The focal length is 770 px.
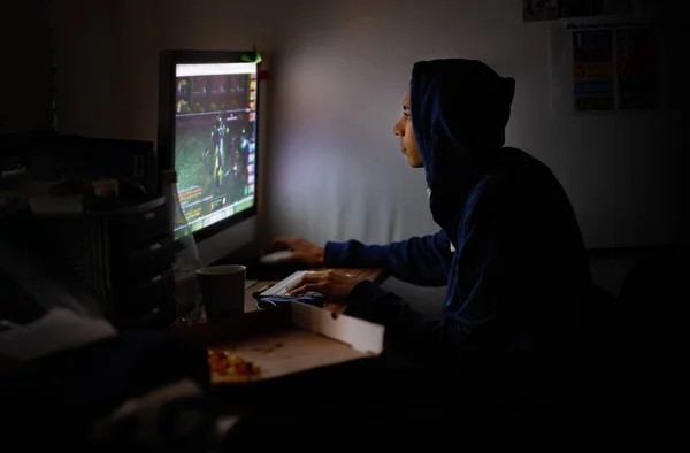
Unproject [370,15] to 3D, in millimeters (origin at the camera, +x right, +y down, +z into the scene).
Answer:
(79, -646, 2346)

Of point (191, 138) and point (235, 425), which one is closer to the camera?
point (235, 425)

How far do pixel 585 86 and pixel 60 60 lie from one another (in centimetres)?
151

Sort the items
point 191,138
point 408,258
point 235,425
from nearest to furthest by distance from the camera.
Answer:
point 235,425 < point 191,138 < point 408,258

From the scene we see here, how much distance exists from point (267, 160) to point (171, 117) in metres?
0.90

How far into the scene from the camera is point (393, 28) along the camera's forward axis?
234cm

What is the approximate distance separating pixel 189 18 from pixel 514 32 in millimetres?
995

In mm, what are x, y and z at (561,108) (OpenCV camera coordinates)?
(664, -361, 2348)

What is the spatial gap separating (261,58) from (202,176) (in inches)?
22.9

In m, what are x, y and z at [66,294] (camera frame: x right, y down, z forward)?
(-0.43, 0.11, 1.19)

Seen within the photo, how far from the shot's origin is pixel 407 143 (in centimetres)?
194

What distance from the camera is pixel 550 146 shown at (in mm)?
2371

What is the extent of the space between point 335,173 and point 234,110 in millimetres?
482

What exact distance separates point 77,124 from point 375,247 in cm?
87

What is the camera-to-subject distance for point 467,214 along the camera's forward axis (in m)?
1.62

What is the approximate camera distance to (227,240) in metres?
2.12

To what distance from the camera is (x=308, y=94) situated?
242cm

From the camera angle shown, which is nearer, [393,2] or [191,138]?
[191,138]

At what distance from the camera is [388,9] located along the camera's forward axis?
2336 millimetres

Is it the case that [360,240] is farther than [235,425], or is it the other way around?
[360,240]

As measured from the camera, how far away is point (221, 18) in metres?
2.37

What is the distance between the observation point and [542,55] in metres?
2.32

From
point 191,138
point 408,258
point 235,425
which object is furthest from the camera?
point 408,258
